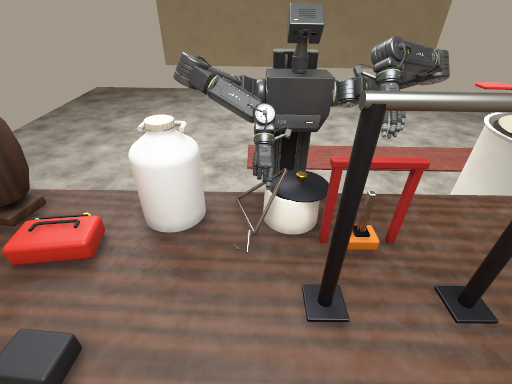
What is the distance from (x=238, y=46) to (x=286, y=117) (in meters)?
6.875

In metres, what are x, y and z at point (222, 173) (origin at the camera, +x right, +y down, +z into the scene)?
(-0.331, -0.183, 2.741)

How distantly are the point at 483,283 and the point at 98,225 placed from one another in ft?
3.326

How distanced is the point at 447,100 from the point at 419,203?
757mm

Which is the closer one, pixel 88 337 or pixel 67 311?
pixel 88 337

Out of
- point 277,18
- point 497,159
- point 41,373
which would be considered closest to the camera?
point 41,373

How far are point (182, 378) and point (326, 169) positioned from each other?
2.507 metres

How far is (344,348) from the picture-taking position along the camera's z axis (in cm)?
60.2

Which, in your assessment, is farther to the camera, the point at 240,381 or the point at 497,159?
the point at 497,159

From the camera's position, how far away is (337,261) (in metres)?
0.580

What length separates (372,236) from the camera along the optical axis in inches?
32.96

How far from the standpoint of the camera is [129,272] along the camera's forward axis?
0.761 metres

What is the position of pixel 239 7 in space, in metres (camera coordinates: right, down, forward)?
(-0.394, -4.411, 6.633)

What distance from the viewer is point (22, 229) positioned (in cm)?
79.5

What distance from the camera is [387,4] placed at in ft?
21.646

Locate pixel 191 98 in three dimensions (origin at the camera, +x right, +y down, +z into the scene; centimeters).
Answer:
(-112.8, -163.5, 485.1)

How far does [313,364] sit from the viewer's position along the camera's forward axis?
0.574m

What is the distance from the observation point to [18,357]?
52.0 centimetres

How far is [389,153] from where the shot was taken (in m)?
3.130

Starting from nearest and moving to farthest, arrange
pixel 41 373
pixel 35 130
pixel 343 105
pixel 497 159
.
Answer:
pixel 41 373, pixel 343 105, pixel 497 159, pixel 35 130

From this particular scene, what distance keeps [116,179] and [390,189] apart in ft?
8.383

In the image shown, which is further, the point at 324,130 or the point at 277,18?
the point at 277,18

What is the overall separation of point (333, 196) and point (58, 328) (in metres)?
0.736
